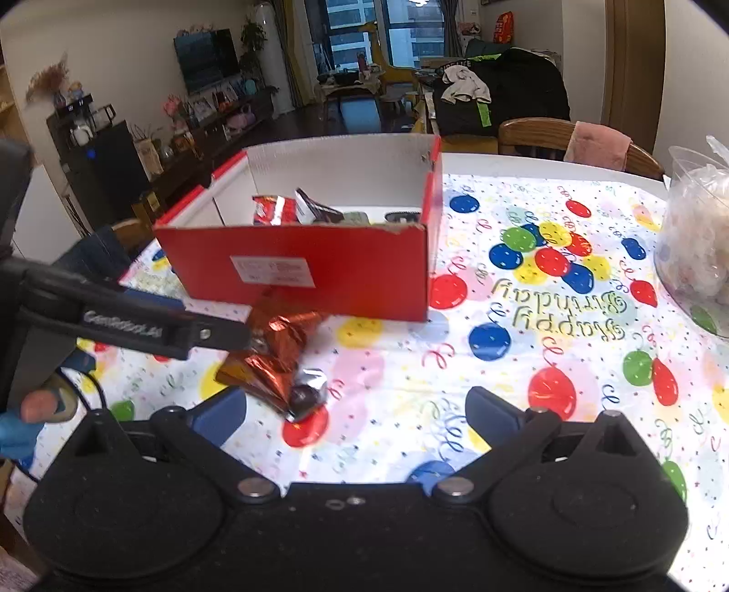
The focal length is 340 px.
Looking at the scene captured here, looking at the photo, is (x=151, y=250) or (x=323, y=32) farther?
(x=323, y=32)

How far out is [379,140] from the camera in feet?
1.287

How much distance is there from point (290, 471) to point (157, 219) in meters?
2.422

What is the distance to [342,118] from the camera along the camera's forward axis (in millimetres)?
3403

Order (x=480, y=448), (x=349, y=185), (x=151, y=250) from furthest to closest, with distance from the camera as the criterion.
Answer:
(x=151, y=250) > (x=349, y=185) > (x=480, y=448)

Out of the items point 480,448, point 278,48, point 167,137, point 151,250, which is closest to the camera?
point 480,448

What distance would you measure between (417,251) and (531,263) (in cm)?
17.9

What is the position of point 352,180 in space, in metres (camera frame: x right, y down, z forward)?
(-0.006, -0.177, 0.442)

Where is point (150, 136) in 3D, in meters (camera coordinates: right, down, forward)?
(-1.837, -1.540, 2.323)

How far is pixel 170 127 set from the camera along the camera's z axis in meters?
2.543

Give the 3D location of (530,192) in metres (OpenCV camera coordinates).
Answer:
(0.264, -0.179, 0.449)

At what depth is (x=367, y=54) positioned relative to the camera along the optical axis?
3698 mm

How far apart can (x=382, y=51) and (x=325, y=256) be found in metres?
4.800

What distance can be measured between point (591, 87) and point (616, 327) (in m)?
2.109

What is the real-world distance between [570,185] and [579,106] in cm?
180.8

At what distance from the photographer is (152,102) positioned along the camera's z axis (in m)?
2.239

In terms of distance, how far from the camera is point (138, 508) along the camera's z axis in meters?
0.042

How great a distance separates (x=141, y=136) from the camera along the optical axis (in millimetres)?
2228

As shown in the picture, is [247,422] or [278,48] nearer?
[247,422]

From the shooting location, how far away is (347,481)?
8.65 inches

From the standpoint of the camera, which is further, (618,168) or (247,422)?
(618,168)

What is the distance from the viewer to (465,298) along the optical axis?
1.057 ft

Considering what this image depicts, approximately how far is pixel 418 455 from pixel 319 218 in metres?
0.261
